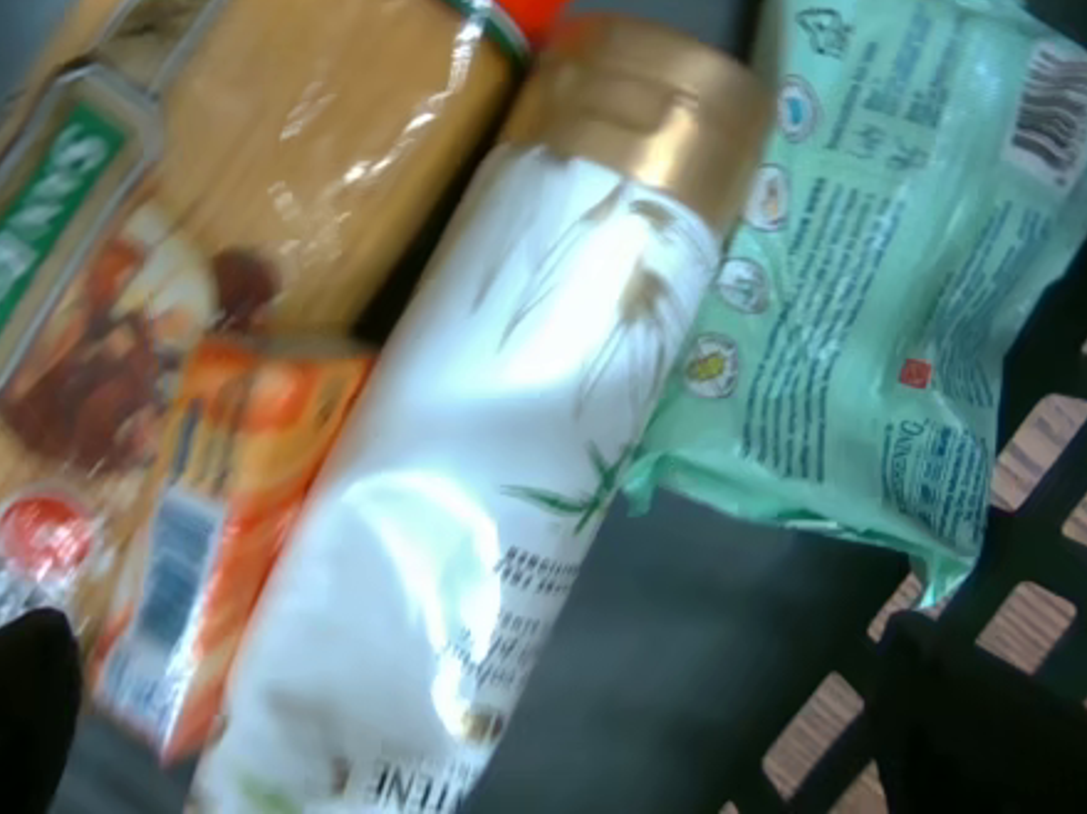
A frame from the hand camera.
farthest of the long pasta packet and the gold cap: long pasta packet
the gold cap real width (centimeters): 2.6
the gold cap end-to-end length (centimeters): 4.2
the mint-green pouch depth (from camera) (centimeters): 15.2
